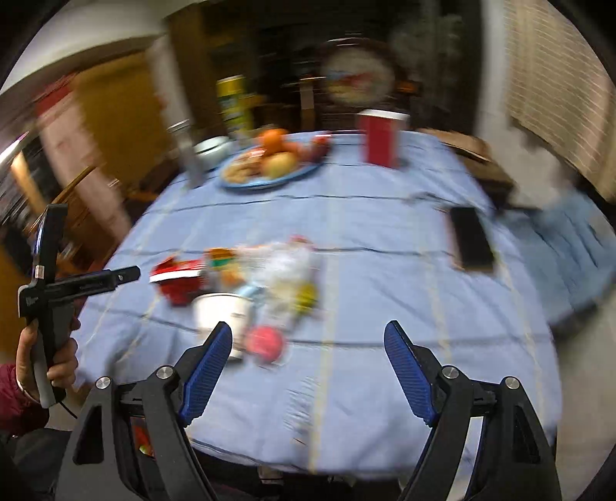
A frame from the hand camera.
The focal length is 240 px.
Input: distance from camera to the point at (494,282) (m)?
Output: around 0.30 metres
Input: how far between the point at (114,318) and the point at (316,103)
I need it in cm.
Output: around 73 centimetres
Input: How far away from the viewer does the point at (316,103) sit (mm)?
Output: around 571 millimetres
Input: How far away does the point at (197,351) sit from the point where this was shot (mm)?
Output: around 85 millimetres
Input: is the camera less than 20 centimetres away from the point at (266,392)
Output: no
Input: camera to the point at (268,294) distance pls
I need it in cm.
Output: around 30 centimetres
